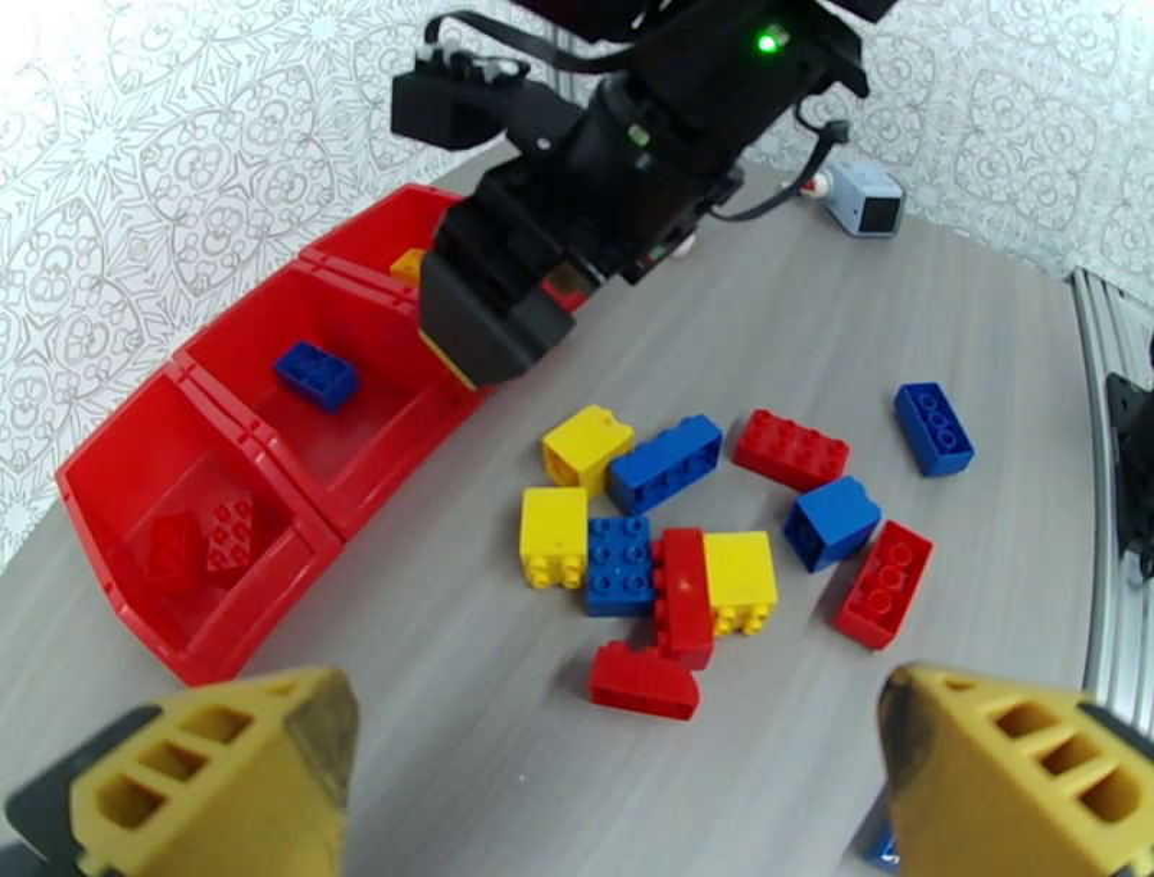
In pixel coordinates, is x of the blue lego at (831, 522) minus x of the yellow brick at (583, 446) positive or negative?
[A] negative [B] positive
[B] positive

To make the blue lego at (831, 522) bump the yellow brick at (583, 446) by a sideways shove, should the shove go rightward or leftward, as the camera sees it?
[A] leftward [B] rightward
[A] leftward

